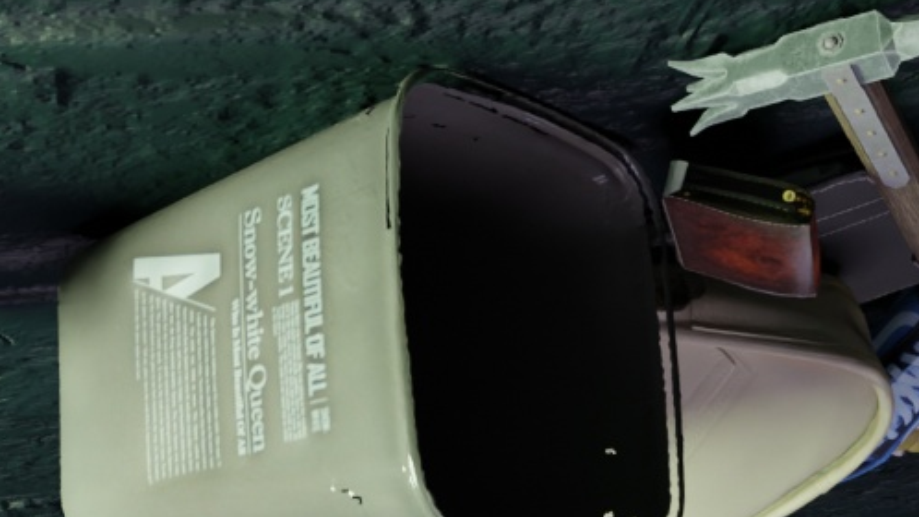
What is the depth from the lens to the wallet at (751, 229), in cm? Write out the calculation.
Edge pixels: (665, 215), (819, 248)
Physical span across the line of sight: about 7.5 cm
Span in the image = sqrt((819 - 665)^2 + (248 - 215)^2) = 157 px
Focal length: about 1690 px
Distance from the camera = focal length * physical span / span in the image = 1690 * 7.5 / 157 = 80.7 cm
